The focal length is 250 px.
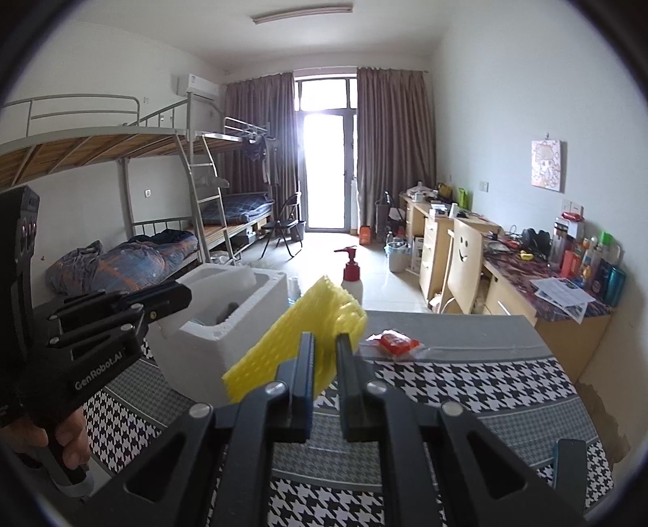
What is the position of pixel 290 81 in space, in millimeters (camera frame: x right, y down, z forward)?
(-522, -3015, 2958)

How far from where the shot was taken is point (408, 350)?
1.348 ft

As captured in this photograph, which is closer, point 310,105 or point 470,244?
point 470,244

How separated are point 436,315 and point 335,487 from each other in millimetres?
437

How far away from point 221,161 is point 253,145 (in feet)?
4.415

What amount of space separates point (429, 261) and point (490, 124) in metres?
1.349

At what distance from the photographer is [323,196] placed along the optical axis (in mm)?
3810

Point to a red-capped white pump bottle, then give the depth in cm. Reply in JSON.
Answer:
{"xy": [351, 273], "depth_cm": 37.7}

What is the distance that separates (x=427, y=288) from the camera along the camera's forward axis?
75.01 inches

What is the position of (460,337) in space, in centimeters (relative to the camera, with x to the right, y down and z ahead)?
(28.4, 12.8, 45.5)

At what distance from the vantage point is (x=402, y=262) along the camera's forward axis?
2.572m

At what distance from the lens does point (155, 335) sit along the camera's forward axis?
0.873 ft

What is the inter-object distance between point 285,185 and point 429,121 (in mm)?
2439

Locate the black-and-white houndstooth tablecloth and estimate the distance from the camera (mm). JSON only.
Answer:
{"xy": [465, 381], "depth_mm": 348}

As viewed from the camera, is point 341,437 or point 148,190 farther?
point 148,190

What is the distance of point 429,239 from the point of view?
1855 mm

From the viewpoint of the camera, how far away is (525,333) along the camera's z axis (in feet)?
1.431

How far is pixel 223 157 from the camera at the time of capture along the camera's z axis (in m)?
3.569

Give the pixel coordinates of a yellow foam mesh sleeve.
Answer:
(291, 344)
